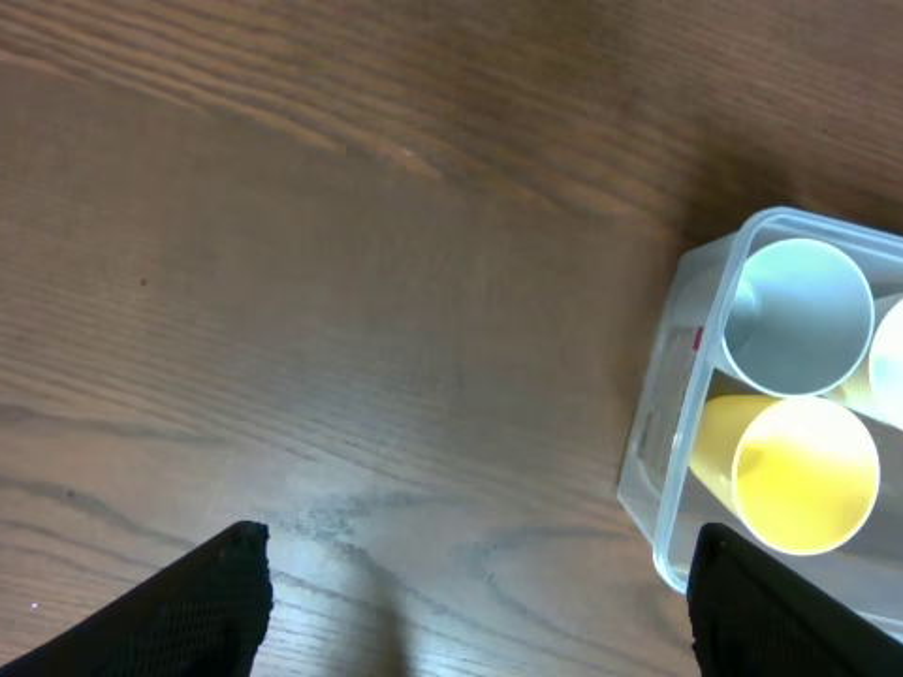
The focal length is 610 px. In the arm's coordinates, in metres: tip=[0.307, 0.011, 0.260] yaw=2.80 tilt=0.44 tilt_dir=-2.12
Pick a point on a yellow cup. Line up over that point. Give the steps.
Yellow cup: at (787, 461)
Going straight down, the gripper lands at: (425, 383)
Error right in the picture ≈ 0.190 m
Error up in the picture ≈ -0.036 m
Picture right, in the arm's axes = (cos(yaw), sin(yaw)) = (cos(2.80), sin(2.80)) = (-0.942, 0.335)
Picture up, in the arm's axes = (-sin(yaw), cos(yaw)) = (-0.335, -0.942)
Move = error right × picture right + error up × picture up = 0.190 × (-0.942, 0.335) + (-0.036) × (-0.335, -0.942) = (-0.167, 0.098) m
Goal = tip + move = (0.307, 0.011) + (-0.167, 0.098) = (0.140, 0.109) m
Length of the move = √((-0.167)² + 0.098²) = 0.194 m
Lined up before moving (within 0.02 m)? 0.194 ≥ 0.02, so no
